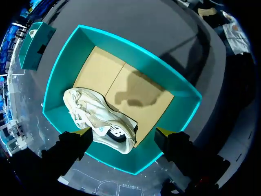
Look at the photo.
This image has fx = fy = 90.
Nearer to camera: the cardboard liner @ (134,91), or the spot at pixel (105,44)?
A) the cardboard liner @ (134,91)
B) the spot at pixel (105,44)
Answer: B)
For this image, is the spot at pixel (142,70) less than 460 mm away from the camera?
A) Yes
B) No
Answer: A)
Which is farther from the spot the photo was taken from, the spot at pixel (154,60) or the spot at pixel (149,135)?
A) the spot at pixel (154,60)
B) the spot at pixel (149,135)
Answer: B)
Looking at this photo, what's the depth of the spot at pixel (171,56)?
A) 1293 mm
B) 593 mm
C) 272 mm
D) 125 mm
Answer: C)
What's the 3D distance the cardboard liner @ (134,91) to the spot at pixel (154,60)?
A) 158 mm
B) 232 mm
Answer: A)
